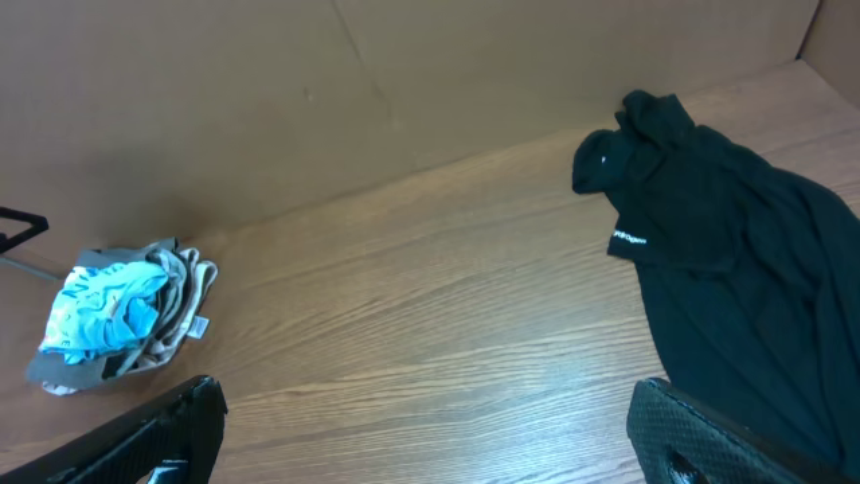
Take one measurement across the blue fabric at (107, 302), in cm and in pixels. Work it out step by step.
Actual span: about 16.4 cm
Opposite edges: (89, 358), (121, 263)
Apparent span = sqrt((121 - 89)^2 + (358 - 263)^2) = 100 px
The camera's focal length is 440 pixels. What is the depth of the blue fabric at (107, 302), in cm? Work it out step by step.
Depth = focal length * actual span / apparent span = 440 * 16.4 / 100 = 72.2 cm
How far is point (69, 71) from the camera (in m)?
0.597
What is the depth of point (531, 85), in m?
0.707
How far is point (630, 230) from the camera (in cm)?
63.0
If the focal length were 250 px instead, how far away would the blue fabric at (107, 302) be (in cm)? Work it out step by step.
Depth = focal length * actual span / apparent span = 250 * 16.4 / 100 = 41.0 cm
